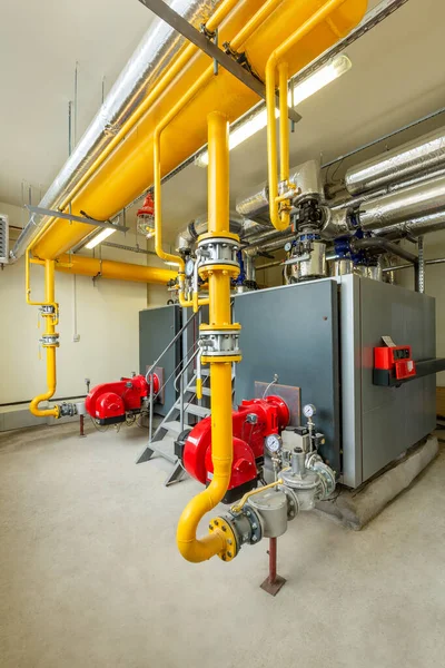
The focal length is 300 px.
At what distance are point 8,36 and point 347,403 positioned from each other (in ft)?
10.6

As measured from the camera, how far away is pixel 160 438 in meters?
3.30

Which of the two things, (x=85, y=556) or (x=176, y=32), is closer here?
(x=176, y=32)

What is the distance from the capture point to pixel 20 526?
206cm

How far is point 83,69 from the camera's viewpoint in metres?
2.10

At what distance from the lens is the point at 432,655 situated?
1.19 m

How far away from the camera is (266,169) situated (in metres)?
3.34

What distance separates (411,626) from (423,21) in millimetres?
3217

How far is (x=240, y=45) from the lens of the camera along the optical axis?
1177 millimetres

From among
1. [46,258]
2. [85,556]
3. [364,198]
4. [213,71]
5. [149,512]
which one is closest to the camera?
[213,71]

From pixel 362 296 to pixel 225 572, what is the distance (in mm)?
1886

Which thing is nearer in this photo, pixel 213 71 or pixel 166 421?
pixel 213 71

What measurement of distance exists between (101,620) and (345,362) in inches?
75.0

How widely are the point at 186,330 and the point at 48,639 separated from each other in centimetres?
306

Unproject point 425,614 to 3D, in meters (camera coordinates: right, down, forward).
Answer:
(0.94, 1.29, 1.38)

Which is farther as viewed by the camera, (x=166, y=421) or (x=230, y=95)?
(x=166, y=421)

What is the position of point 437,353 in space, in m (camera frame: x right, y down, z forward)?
(3.25, 0.29, 4.49)

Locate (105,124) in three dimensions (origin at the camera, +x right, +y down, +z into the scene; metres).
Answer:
(-0.67, -1.19, 1.69)

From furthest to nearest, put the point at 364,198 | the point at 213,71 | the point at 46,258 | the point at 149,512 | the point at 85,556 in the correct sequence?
the point at 46,258 → the point at 364,198 → the point at 149,512 → the point at 85,556 → the point at 213,71

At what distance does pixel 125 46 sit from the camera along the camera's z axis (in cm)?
194

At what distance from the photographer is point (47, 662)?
116 cm

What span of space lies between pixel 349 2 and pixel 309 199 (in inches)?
63.1

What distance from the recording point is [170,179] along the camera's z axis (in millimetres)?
3525
